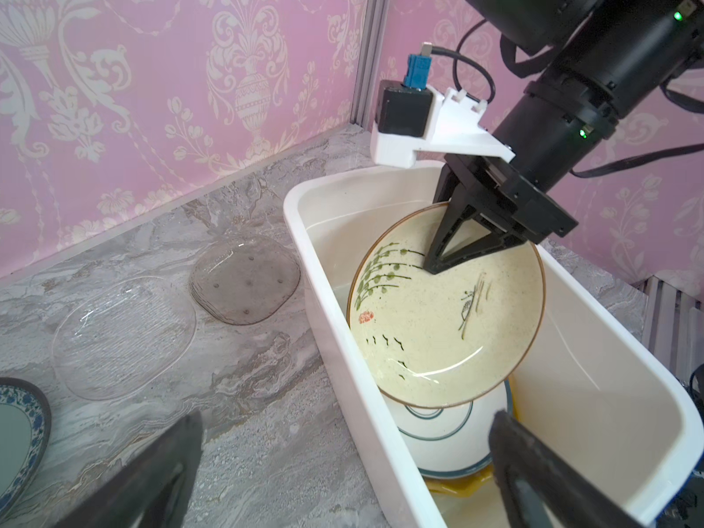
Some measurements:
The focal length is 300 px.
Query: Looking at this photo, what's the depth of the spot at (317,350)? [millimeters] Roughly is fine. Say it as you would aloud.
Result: three hundred ninety-four millimetres
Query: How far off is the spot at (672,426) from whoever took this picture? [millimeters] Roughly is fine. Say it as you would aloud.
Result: two hundred sixteen millimetres
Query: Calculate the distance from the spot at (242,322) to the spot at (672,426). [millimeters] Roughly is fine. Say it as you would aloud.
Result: four hundred twenty-one millimetres
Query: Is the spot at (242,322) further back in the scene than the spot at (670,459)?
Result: yep
